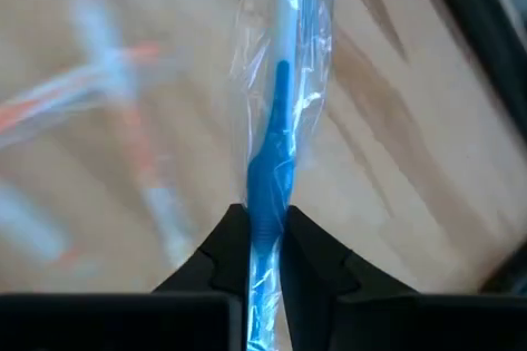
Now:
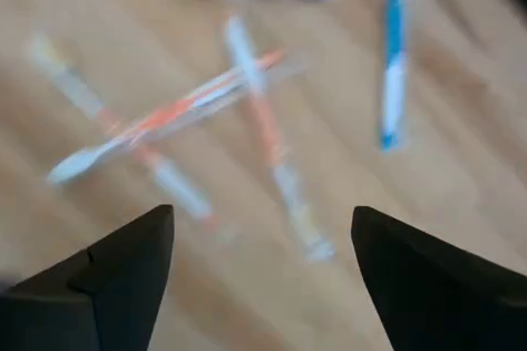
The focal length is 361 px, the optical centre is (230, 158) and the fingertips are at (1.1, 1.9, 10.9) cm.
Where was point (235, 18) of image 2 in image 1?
out of view
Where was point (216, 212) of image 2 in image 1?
[70, 246]
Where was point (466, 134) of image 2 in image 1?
[377, 153]
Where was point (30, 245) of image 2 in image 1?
out of view
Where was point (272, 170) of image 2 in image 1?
[144, 192]
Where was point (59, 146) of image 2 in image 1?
out of view
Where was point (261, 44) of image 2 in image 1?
[131, 29]
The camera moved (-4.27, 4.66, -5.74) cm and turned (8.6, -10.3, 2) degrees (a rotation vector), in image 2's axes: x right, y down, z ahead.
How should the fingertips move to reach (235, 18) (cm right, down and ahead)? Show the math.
Match in image 1: out of view, so can't triangulate
Depth by eye ~ 26.8 cm
Right of the camera = (x - centre x) * depth / focal length = (235 - 230) * 26.8 / 361 = 0.4 cm
Down from the camera = (y - centre y) * depth / focal length = (18 - 158) * 26.8 / 361 = -10.4 cm
From the fingertips = (right, down, depth) - fingertips = (0.4, -10.4, 26.8) - (1.1, 1.9, 10.9) = (-0.7, -12.3, 15.9) cm
Would the fingertips close on that exact spot? no
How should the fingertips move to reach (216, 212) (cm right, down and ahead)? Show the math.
Match in image 1: (70, 246)
Lens distortion: small
Without the rotation = (70, 246) rotated by (-8.6, 10.3, -2) degrees = (141, 303)
Shift in y = 303 - 212 = 91 px
Pixels from centre = 303 - 158 = 145 px
Depth = (focal length * move down - pixels from centre * move ahead) / shift = (361 * 4.66 - 145 * (-5.74)) / 91 = (1682.26 - (-832.3)) / 91 = 2514.56 / 91 = 27.6 cm
Right of the camera = (x - centre x) * depth / focal length = (216 - 230) * 27.6 / 361 = -1.1 cm
Down from the camera = (y - centre y) * depth / focal length = (212 - 158) * 27.6 / 361 = 4.1 cm
From the fingertips = (right, down, depth) - fingertips = (-1.1, 4.1, 27.6) - (1.1, 1.9, 10.9) = (-2.2, 2.2, 16.7) cm
Would the fingertips close on that exact spot? no
